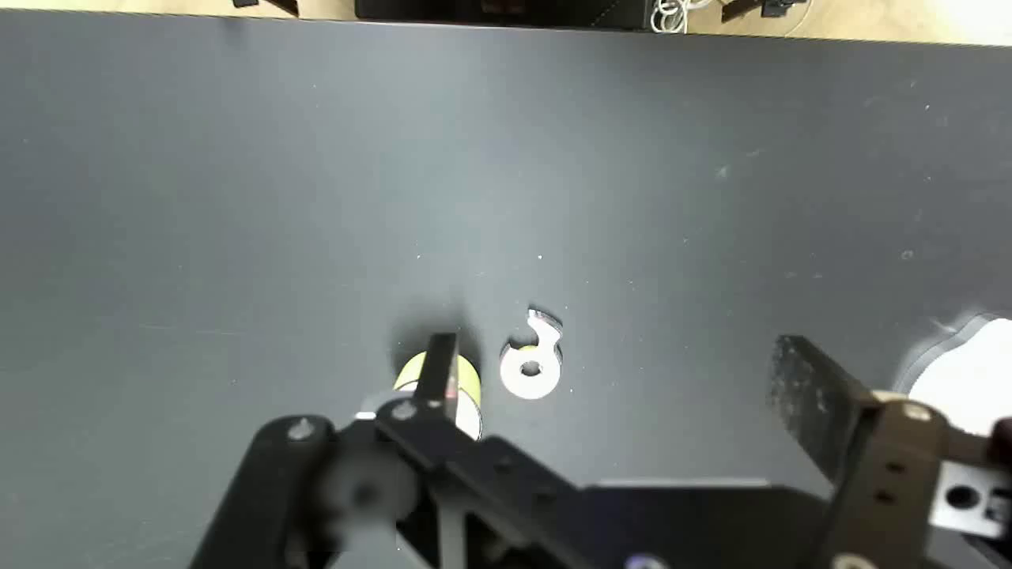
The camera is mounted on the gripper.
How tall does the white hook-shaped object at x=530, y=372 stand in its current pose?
17 millimeters
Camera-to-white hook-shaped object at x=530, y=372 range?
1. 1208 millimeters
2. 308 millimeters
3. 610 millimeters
3.
